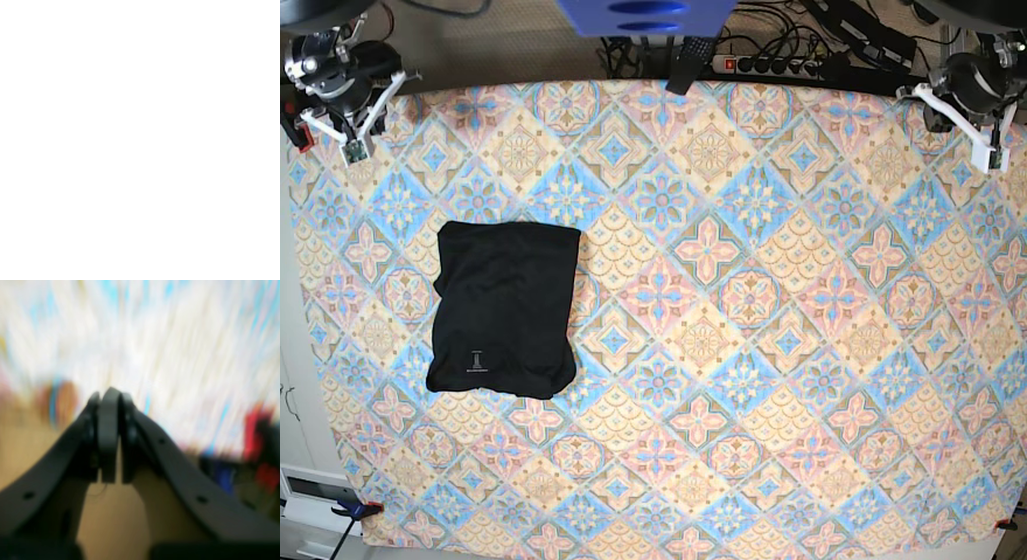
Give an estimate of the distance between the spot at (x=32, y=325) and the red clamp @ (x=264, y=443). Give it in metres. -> 0.241 m
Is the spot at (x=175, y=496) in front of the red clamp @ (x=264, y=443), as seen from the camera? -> Yep
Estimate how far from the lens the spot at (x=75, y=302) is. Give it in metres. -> 0.153 m
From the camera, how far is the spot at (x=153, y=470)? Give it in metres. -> 0.078 m
